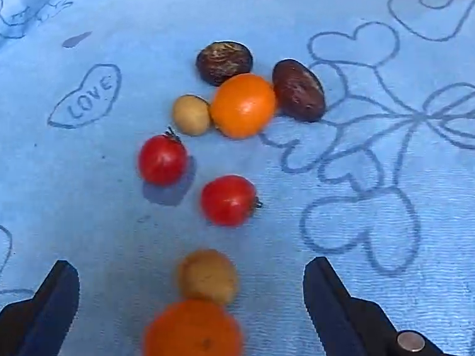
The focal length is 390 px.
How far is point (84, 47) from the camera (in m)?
0.378
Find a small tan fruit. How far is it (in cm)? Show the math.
Location: (208, 277)
Edges: (177, 267), (239, 283)
Apparent size = √((239 − 177)² + (283 − 267)²) = 64 px
Real size ≈ 2.8 cm
Depth = focal length × real size ÷ apparent size = 390 × 2.8 ÷ 64 = 17.1 cm
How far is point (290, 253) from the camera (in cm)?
17.8
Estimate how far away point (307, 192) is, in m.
0.199
